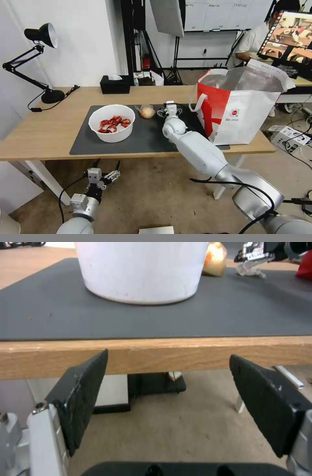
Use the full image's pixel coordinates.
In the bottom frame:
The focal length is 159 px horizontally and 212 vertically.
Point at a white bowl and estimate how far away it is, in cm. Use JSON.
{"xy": [141, 271], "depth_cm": 18.6}
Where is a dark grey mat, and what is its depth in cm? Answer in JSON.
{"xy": [156, 317], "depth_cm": 19.4}
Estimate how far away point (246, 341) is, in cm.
17.0
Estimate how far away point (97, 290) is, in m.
0.211
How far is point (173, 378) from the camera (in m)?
1.306
